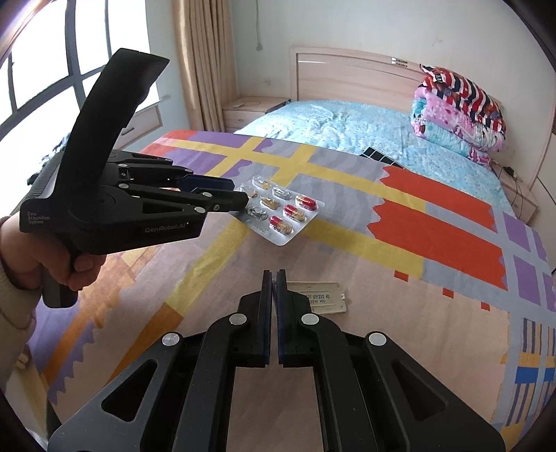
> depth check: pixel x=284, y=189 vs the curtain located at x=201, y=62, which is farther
The curtain located at x=201, y=62
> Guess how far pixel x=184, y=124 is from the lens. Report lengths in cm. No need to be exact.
About 149 cm
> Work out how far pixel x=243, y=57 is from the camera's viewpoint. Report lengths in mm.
About 1566 mm
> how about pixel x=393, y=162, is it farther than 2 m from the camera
No
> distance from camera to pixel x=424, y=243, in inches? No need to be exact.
About 7 in
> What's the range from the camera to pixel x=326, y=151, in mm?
About 289 mm
